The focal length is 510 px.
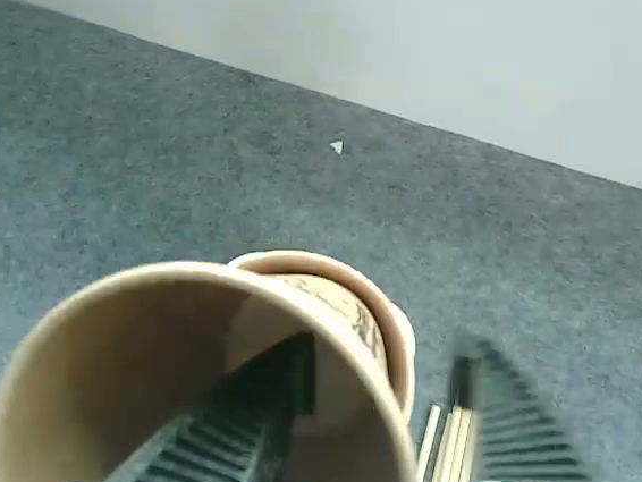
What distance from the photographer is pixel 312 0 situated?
0.359m

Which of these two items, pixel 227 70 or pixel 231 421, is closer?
pixel 231 421

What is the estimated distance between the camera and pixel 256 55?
424 millimetres

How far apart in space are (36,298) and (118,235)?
2.56 inches

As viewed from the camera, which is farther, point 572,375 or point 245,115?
point 245,115

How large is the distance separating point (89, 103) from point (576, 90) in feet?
1.204

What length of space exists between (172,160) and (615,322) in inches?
13.54

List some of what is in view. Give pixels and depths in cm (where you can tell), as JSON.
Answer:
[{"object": "chopsticks", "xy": [450, 449], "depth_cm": 31.0}, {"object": "pale wall", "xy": [486, 51], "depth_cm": 34.1}, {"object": "paper cup", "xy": [146, 335]}]

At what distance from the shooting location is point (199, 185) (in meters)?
0.392

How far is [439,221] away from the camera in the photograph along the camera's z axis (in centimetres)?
38.0

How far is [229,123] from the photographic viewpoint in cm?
41.6

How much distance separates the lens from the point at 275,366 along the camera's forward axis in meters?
0.113

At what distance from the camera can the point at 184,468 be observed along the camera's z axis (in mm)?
84

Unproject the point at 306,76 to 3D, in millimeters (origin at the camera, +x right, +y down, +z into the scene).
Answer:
(-11, -135, 424)

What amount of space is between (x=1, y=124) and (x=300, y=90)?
0.233 meters

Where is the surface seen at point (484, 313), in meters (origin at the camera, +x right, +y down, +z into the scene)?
(0.114, 0.051, 0.350)

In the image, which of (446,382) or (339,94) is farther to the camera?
(339,94)

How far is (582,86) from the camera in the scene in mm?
336
